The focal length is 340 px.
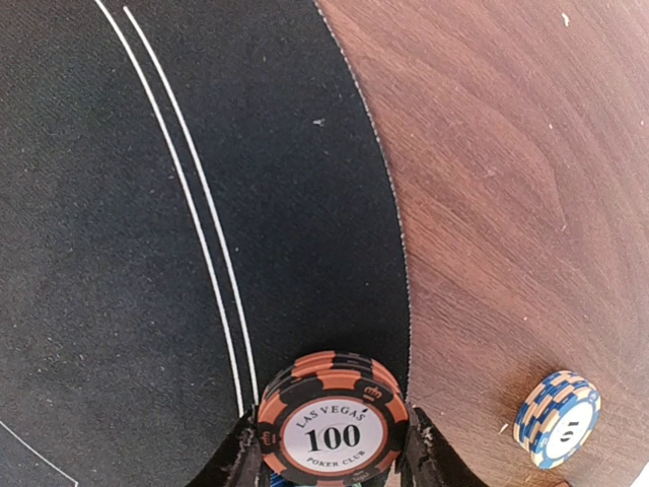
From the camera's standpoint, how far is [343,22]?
0.280 feet

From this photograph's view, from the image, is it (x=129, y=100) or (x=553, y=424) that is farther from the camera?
(x=553, y=424)

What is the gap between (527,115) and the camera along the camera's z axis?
0.327 feet

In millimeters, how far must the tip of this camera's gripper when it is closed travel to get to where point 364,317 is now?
34

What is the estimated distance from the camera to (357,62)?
0.288 feet

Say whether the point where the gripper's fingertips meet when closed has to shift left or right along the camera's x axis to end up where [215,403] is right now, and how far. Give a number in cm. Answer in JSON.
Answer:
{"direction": "left", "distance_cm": 3.5}

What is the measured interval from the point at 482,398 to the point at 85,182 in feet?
0.483

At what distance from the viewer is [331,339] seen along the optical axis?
0.094 metres

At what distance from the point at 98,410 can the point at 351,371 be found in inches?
3.24

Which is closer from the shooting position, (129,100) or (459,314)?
(129,100)

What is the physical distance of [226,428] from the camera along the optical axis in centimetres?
9.2

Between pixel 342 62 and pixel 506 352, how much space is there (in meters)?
0.110

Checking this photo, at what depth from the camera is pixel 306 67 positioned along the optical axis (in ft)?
0.273

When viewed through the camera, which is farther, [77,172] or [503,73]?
[503,73]

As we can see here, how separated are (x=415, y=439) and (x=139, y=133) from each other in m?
0.106

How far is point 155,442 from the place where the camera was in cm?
8.8

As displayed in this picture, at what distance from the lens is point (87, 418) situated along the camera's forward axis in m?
0.083

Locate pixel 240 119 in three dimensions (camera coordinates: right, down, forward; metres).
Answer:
(-0.023, -0.031, 0.082)

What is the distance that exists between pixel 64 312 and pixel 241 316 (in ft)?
0.181

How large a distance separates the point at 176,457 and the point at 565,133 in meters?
0.178

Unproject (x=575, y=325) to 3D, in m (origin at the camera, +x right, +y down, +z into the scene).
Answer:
(0.102, 0.035, 0.115)

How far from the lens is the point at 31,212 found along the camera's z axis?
7.4 centimetres

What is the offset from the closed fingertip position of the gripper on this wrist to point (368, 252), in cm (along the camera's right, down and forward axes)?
(0.9, -5.2, 0.0)

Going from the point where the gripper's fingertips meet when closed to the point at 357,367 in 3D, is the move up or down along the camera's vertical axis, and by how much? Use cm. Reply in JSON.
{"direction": "up", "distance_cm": 2.4}

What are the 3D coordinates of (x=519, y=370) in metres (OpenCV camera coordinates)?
(0.073, 0.050, 0.112)
